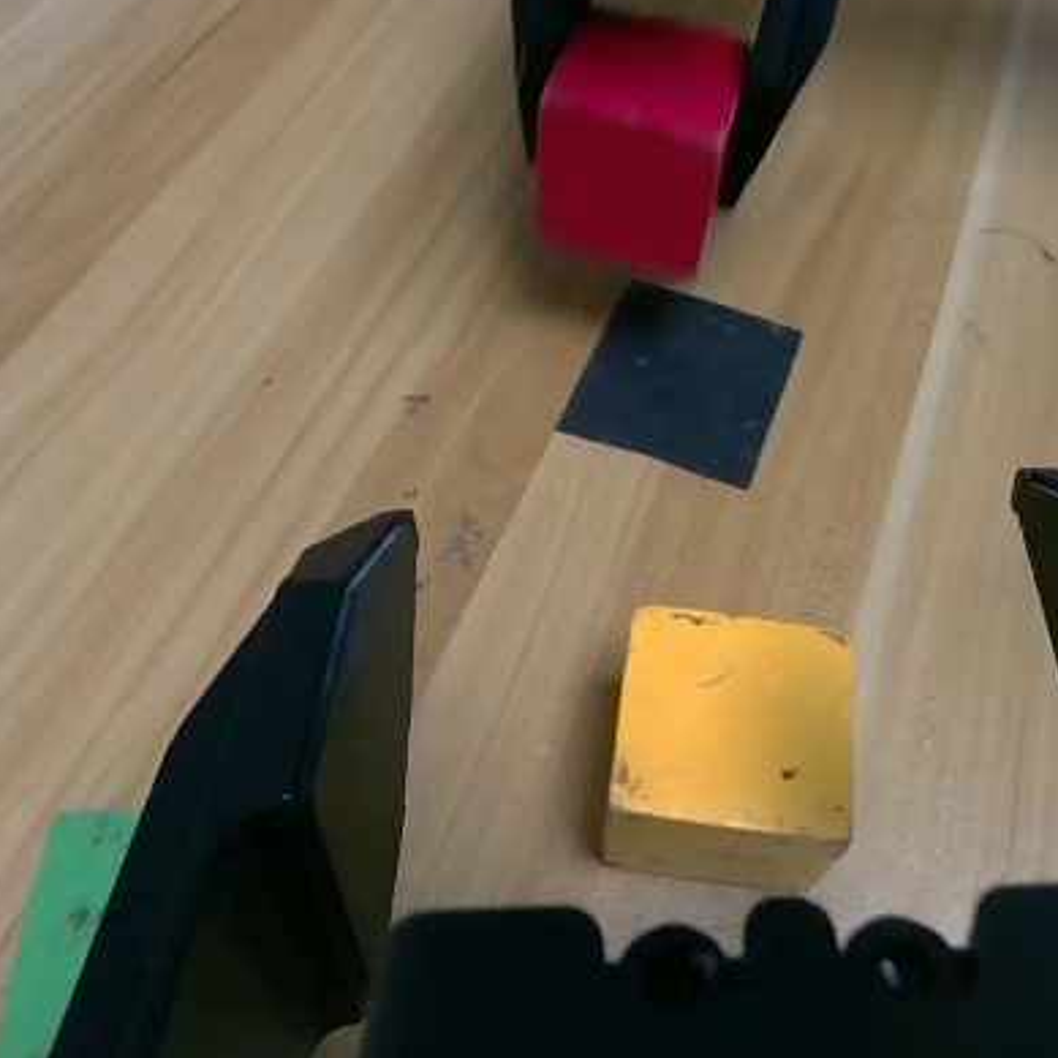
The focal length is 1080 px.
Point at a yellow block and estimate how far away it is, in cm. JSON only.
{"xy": [730, 743], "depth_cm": 17.9}
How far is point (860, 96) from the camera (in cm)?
33.8
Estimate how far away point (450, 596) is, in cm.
23.6
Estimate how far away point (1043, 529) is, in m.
0.12
